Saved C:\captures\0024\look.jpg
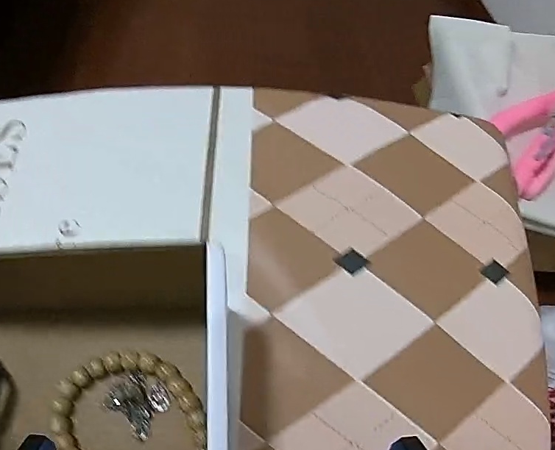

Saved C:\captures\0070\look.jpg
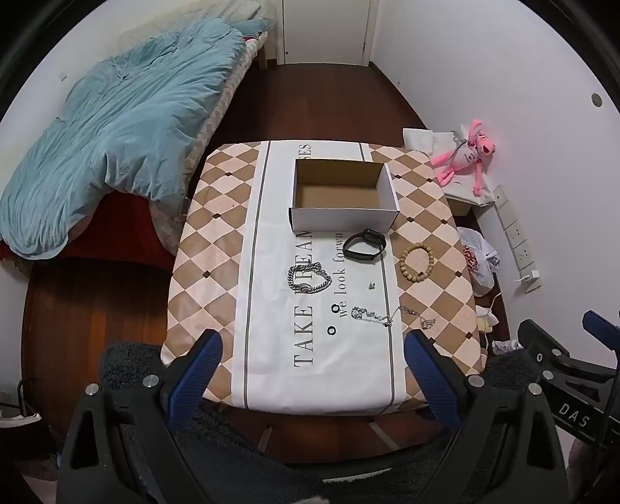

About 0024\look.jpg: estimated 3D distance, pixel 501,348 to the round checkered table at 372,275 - 8.1 cm
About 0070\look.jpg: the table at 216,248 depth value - 41.0 cm
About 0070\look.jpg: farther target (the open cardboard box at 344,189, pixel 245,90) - pixel 245,90
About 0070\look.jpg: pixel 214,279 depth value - 38.6 cm
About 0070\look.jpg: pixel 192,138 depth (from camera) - 50.1 cm
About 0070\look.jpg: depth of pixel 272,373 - 32.9 cm
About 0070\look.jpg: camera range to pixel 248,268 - 39.7 cm
